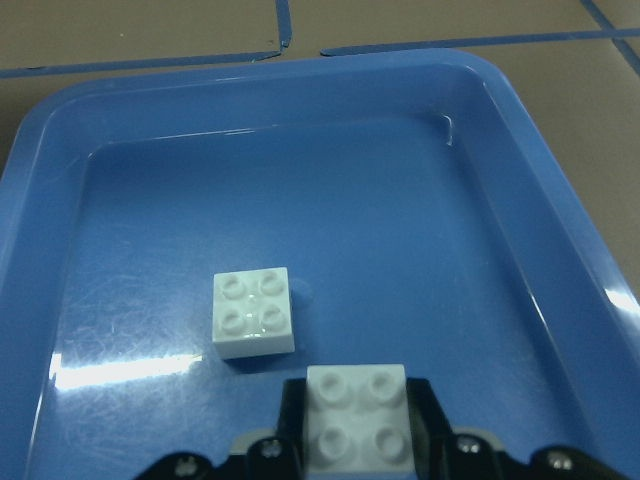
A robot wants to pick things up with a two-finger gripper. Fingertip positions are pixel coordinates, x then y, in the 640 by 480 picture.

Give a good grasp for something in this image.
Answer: [[193, 326], [317, 313]]

